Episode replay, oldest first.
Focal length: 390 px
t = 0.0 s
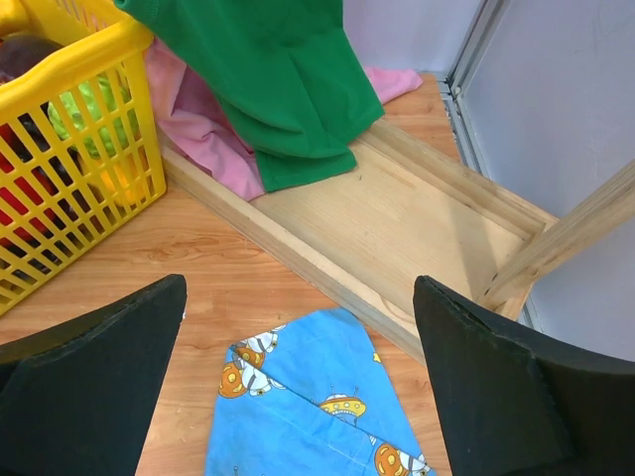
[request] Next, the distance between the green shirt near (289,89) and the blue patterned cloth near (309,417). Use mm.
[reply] 374 mm
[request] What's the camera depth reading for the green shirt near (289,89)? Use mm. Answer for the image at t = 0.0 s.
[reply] 476 mm
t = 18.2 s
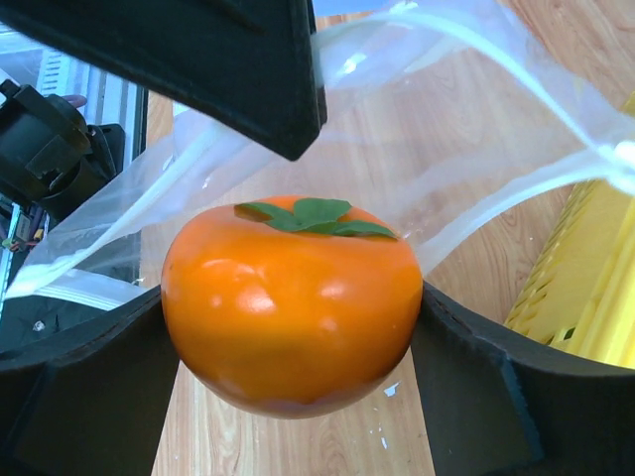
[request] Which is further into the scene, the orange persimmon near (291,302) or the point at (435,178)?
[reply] the point at (435,178)
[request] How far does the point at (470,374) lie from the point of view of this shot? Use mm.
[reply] 87 mm
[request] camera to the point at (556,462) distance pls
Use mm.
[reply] 61 mm
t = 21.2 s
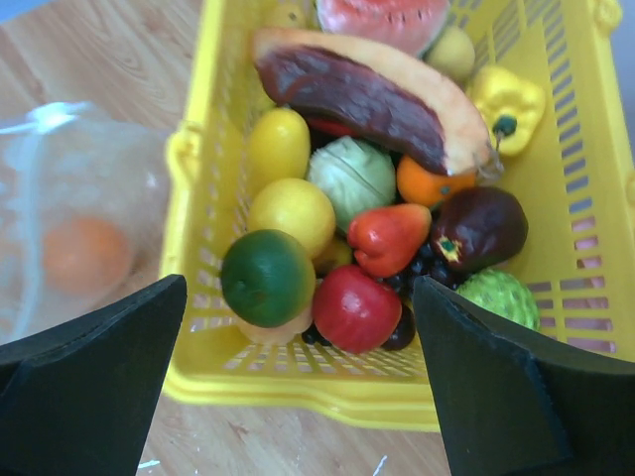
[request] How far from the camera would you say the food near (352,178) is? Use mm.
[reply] 366 mm
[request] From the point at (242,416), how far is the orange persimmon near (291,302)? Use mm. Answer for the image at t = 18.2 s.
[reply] 286 mm
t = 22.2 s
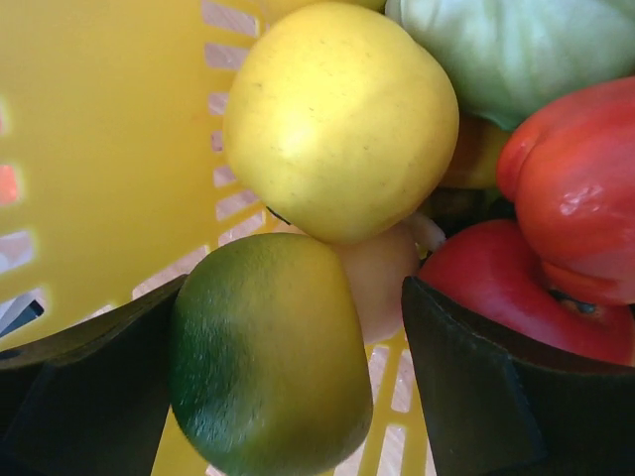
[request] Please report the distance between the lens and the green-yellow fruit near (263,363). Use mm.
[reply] 97 mm
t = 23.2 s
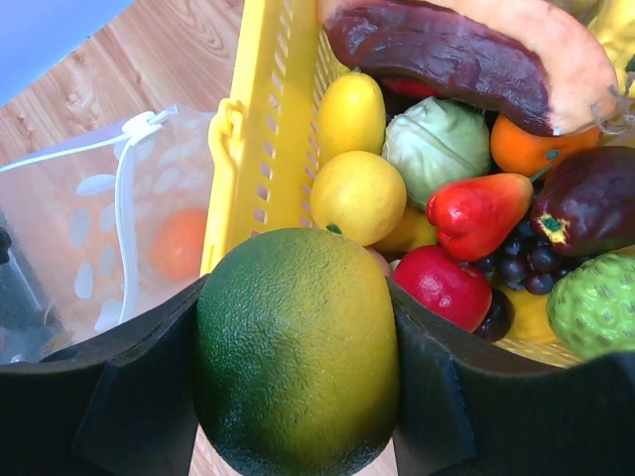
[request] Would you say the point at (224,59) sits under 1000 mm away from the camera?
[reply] yes
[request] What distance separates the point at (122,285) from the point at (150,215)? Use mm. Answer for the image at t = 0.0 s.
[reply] 95 mm
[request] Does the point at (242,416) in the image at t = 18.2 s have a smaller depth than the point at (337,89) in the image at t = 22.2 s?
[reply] no
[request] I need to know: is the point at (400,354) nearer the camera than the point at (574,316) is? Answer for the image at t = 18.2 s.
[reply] yes
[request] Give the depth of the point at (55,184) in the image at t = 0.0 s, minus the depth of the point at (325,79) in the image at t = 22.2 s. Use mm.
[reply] 231 mm
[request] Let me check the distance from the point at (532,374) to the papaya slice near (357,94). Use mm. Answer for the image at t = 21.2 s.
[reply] 329 mm
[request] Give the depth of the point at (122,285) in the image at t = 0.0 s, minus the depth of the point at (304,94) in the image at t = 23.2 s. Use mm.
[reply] 113 mm
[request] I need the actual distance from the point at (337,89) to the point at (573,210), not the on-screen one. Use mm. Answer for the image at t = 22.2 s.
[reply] 69 mm
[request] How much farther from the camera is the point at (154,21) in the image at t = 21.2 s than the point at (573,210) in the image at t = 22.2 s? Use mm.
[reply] 442 mm
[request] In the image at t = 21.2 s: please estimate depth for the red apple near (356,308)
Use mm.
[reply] 335 mm
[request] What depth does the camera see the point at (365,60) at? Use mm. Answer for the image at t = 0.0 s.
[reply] 664 mm
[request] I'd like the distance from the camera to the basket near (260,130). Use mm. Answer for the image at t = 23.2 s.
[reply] 245 mm
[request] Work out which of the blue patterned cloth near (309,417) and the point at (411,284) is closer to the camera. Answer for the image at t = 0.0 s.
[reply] the blue patterned cloth near (309,417)
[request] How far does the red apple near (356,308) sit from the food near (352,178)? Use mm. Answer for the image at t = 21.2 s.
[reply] 122 mm
